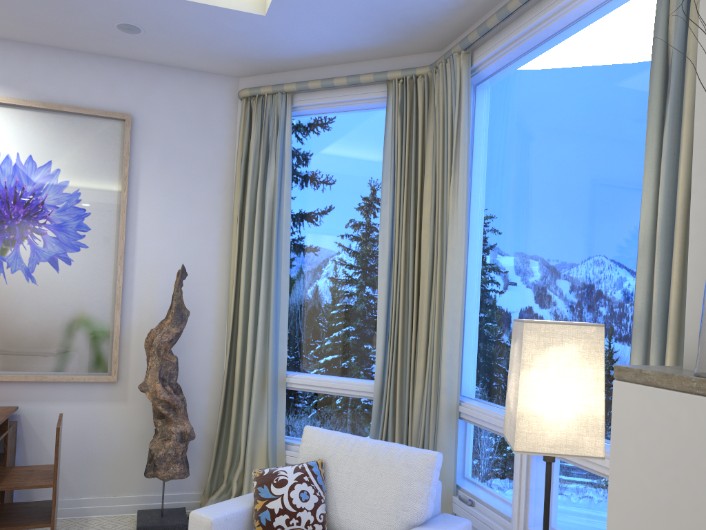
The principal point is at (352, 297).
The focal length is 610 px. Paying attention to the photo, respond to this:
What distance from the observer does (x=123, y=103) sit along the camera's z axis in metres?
3.35

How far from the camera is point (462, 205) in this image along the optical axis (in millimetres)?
2691

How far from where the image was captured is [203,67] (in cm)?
342

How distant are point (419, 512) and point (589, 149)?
1380 millimetres

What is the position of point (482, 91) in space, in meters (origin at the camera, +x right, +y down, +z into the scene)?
(0.59, -0.94, 2.78)

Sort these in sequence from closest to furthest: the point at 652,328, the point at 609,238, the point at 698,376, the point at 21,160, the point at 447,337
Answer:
the point at 698,376 < the point at 652,328 < the point at 609,238 < the point at 447,337 < the point at 21,160

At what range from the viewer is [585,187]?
6.84ft

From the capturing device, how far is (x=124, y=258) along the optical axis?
336 cm

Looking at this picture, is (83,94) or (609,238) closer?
(609,238)

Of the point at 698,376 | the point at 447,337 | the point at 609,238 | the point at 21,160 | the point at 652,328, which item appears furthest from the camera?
the point at 21,160

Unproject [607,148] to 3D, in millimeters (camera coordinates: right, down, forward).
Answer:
(831, -488, 1992)

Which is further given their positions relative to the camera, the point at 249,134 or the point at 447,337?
the point at 249,134

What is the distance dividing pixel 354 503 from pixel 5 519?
1.63m

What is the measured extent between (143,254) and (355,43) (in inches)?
62.8

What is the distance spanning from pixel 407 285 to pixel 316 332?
62cm

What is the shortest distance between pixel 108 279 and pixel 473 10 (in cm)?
228

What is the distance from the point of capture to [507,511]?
7.63 feet

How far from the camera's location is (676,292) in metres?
1.48

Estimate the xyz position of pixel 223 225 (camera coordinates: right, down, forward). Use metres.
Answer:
(-0.75, -0.42, 3.53)

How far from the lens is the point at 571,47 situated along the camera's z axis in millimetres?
2197

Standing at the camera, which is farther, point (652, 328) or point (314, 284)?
point (314, 284)

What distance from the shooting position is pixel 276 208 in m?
3.32

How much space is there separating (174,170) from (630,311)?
255 centimetres
